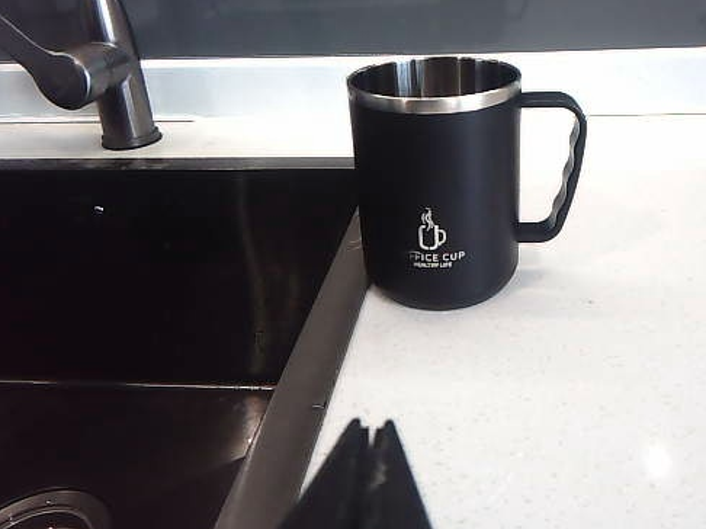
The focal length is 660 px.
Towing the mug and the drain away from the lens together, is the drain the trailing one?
No
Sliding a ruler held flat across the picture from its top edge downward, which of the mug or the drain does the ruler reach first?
The mug
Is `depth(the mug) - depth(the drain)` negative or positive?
Negative
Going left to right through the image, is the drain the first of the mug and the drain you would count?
Yes
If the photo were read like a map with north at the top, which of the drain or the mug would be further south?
The drain
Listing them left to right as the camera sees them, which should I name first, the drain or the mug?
The drain
